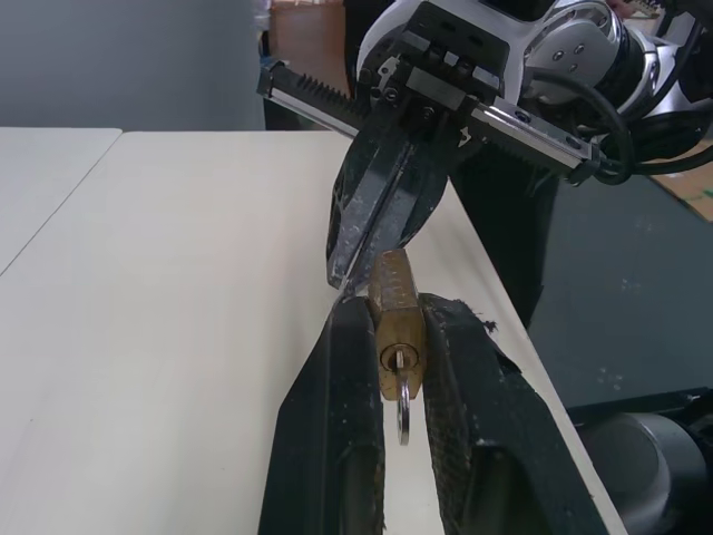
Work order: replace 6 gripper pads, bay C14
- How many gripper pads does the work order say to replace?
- The work order says to replace 6 gripper pads.
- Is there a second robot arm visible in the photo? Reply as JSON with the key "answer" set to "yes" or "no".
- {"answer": "yes"}
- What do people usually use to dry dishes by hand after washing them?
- A dish towel
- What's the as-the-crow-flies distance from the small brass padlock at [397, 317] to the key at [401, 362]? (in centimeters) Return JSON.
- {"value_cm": 1.1}
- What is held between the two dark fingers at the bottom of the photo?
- A brass padlock
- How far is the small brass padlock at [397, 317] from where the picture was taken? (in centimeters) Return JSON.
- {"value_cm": 8.5}
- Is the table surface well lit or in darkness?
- Well lit
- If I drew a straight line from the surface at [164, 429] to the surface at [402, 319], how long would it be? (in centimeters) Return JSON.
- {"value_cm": 21.0}
